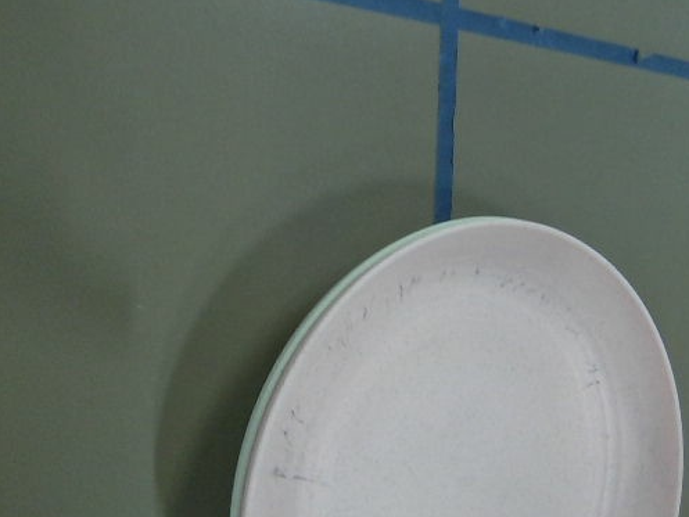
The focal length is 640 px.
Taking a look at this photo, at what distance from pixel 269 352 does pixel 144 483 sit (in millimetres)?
66

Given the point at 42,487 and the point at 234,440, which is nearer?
the point at 42,487

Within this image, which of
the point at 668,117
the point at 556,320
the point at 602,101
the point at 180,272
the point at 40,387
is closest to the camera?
the point at 40,387

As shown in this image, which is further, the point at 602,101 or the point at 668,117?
the point at 668,117

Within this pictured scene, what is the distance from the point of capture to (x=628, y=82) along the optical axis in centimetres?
34.8

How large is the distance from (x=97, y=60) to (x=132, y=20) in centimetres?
2.0

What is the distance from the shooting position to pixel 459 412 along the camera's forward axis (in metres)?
0.286

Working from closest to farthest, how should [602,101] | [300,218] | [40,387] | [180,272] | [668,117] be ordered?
[40,387], [180,272], [300,218], [602,101], [668,117]

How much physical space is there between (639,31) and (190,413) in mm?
301

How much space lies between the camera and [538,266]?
0.943ft

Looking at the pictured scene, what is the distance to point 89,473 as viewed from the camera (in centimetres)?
22.6

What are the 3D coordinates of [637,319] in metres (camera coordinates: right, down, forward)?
(0.136, 0.028, 0.309)

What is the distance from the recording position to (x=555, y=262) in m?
0.289

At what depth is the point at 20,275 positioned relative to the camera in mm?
211

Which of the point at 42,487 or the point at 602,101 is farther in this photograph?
the point at 602,101

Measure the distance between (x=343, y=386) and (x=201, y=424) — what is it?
56mm

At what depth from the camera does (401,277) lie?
25.6cm

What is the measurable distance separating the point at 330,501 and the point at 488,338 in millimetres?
98

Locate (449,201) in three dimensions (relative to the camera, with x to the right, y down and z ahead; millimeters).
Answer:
(48, -26, 296)

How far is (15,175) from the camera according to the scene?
20.9cm

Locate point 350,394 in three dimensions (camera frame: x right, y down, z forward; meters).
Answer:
(0.002, 0.054, 0.258)

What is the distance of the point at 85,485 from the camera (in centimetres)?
22.5

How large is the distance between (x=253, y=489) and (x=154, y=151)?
0.125 meters
